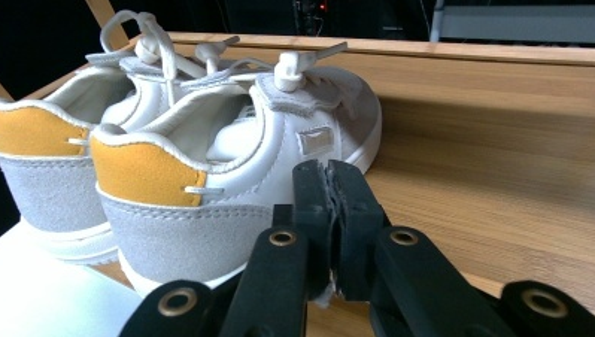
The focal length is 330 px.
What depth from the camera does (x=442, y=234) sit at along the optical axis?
14.1cm

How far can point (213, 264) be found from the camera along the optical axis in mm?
94

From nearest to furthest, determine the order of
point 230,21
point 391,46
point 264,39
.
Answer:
1. point 391,46
2. point 264,39
3. point 230,21

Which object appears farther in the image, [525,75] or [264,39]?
[264,39]

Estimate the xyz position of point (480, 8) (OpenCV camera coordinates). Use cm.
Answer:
(90.8, -79.5, 159.6)

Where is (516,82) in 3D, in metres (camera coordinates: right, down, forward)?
(0.149, -0.058, 0.219)

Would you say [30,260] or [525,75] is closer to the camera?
[525,75]

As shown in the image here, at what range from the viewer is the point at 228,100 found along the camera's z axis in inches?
4.96

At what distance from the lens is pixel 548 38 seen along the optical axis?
156.1 centimetres

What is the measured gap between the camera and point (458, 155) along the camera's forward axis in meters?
0.175

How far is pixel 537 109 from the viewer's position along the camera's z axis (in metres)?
0.195

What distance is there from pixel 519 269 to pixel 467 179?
0.164ft

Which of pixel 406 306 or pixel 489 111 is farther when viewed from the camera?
pixel 489 111

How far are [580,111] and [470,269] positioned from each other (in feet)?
0.448

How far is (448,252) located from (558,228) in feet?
0.158

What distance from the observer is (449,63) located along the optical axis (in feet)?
0.820

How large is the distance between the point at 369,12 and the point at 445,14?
37.3 centimetres

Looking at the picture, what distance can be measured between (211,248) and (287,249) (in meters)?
0.036

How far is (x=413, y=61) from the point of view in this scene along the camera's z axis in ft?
0.850

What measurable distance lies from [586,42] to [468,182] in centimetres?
200.0

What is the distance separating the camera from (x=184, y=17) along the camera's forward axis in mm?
1476

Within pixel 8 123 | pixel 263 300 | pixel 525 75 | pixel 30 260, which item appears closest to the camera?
pixel 263 300

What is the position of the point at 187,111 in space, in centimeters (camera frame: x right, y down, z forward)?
(-3.8, -2.0, 11.2)
